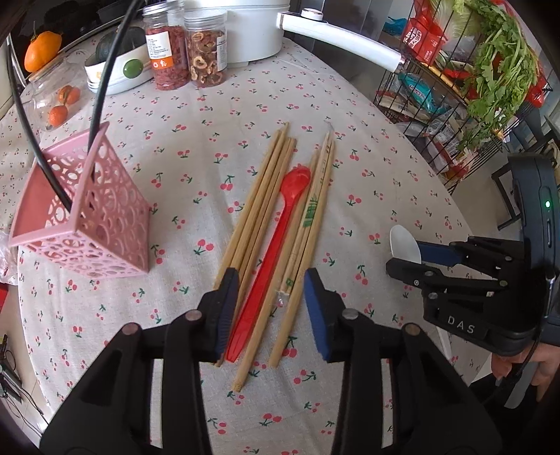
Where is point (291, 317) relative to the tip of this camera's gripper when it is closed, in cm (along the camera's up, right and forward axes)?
(-3.7, 1.6, 1.8)

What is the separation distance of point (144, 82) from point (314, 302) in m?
0.405

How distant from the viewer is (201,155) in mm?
212

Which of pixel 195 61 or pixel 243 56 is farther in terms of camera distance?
pixel 243 56

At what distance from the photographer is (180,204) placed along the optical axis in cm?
18.6

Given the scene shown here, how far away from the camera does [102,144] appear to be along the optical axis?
9.6 centimetres

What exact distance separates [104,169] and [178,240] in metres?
0.088

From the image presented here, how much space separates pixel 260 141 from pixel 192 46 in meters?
0.174

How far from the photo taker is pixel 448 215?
0.207 meters

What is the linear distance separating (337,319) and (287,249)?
0.102 meters

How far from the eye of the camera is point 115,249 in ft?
0.356

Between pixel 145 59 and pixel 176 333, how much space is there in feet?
1.154

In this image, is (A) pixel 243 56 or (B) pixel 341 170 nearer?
(B) pixel 341 170

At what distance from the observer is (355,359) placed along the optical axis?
51 mm

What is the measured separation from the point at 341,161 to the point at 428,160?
31.5cm

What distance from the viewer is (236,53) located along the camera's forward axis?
26.7cm

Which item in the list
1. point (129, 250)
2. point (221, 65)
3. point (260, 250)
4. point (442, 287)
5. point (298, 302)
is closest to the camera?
point (442, 287)

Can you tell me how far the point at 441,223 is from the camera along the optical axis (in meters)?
0.201

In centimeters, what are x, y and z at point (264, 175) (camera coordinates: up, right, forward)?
(4.3, -0.5, 20.2)

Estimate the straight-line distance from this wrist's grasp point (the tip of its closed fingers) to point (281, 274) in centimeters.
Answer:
3.3

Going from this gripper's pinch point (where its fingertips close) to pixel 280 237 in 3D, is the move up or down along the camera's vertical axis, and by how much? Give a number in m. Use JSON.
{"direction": "up", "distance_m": 0.021}

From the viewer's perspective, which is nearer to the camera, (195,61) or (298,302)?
(298,302)

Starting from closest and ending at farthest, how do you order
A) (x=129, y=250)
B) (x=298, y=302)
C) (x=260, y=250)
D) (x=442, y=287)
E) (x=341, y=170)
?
(x=442, y=287), (x=129, y=250), (x=298, y=302), (x=260, y=250), (x=341, y=170)

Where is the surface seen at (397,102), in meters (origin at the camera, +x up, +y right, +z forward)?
(0.273, 0.295, 0.380)

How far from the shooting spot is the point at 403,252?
0.176 metres

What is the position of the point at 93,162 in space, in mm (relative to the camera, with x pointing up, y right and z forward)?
(32, -97, 86)

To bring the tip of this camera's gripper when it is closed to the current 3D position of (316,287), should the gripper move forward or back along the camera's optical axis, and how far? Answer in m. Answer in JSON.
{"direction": "back", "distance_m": 0.036}
